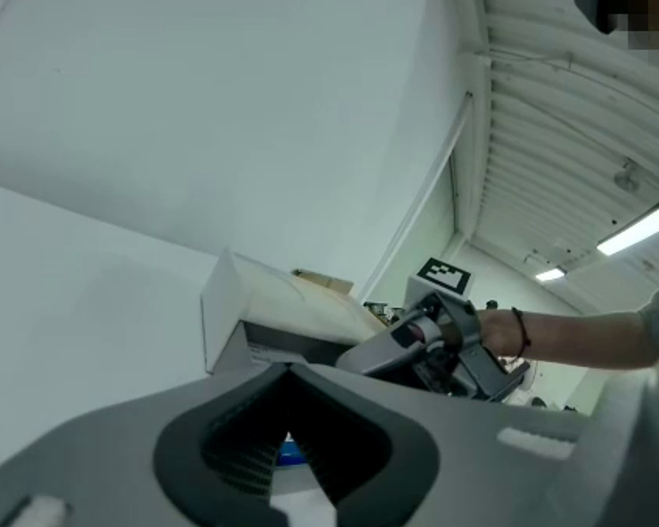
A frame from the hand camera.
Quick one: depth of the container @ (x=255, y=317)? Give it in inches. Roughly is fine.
Estimated at 8 inches.

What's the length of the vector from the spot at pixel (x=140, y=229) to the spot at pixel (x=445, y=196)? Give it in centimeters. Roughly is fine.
Around 309 centimeters, point to point.

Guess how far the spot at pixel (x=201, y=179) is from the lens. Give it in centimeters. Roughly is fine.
That's 47 centimeters.

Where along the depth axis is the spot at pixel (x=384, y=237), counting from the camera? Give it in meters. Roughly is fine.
Its depth is about 1.50 meters.

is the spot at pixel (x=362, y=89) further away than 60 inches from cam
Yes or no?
no

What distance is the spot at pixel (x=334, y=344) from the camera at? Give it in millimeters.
Somewhere near 270 millimeters.

